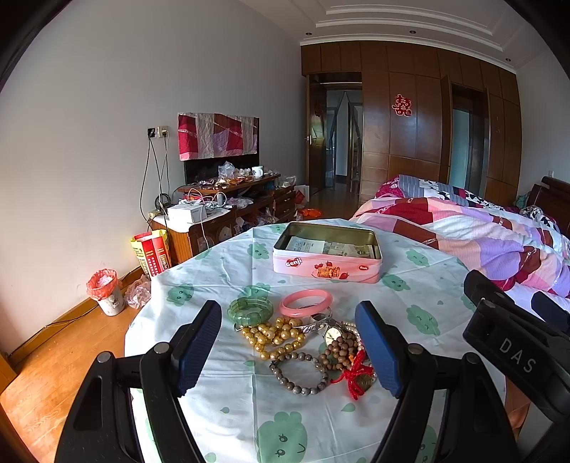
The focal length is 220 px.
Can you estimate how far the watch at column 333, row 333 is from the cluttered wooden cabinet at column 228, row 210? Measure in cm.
Roughly 128.7 cm in a straight line.

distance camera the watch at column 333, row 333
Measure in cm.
Estimated at 24.7 cm.

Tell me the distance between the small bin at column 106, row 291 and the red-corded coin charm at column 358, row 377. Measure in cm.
That's roughly 132.3 cm.

